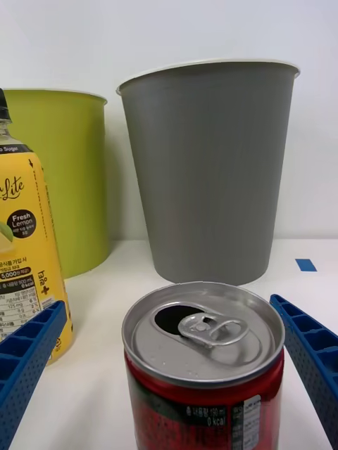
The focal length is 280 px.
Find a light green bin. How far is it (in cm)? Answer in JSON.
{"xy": [70, 138], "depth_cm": 32.0}
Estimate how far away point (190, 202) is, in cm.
28.9
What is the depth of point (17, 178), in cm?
18.2
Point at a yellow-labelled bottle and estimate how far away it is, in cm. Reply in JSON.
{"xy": [29, 266], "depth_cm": 19.5}
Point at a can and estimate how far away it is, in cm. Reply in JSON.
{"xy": [200, 364], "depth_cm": 7.6}
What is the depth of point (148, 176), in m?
0.308
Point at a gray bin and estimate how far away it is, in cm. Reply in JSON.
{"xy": [208, 159], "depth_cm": 26.7}
